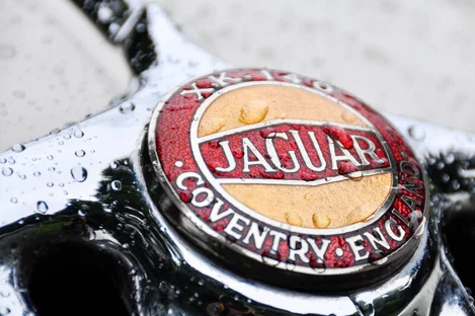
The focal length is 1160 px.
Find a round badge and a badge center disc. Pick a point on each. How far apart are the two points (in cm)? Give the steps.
Round badge: at (286, 172), depth ≈ 22.4 cm
Badge center disc: at (294, 157), depth ≈ 22.8 cm
Difference across the image ≈ 0.3 cm
Depth difference = 22.8 - 22.4 = 0.4 cm
Straight-line distance = √(difference across the image² + depth difference²) = √(0.3² + 0.4²) = 0.5 cm
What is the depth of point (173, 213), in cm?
21.6
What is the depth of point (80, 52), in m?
0.28
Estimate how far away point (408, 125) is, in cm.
27.6
